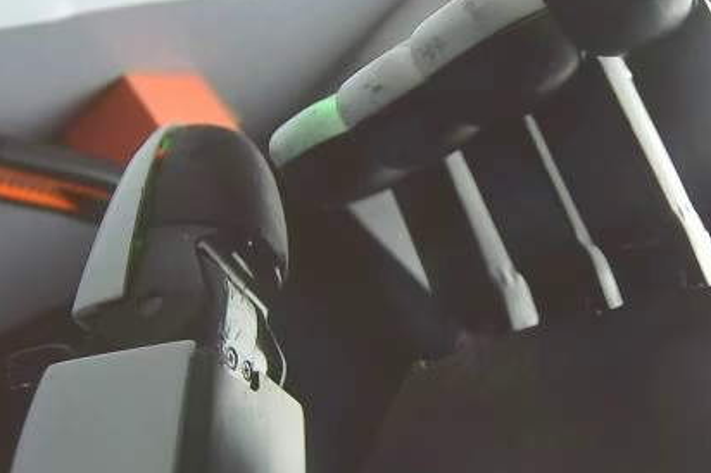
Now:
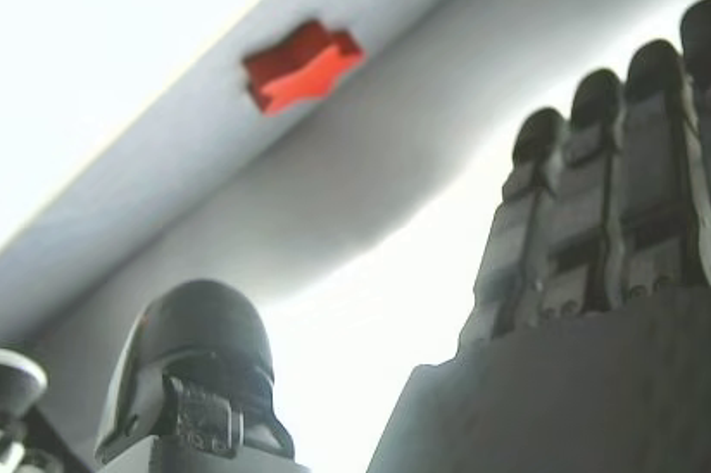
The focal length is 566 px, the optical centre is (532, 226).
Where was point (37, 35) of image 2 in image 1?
out of view
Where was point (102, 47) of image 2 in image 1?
out of view
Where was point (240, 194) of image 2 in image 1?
out of view
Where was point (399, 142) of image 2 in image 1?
out of view
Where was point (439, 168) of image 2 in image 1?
out of view
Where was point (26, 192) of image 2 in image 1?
out of view
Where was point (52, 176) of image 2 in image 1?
out of view
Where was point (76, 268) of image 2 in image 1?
[353, 3]
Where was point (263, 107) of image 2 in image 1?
out of view
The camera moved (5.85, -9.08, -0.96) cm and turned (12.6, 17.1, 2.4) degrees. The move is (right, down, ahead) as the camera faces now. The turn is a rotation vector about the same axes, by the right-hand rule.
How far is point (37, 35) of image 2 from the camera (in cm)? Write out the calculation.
In image 1: out of view, so can't triangulate
Depth ≈ 15.8 cm
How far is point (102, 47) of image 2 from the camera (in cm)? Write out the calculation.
In image 1: out of view, so can't triangulate
Depth ≈ 18.2 cm
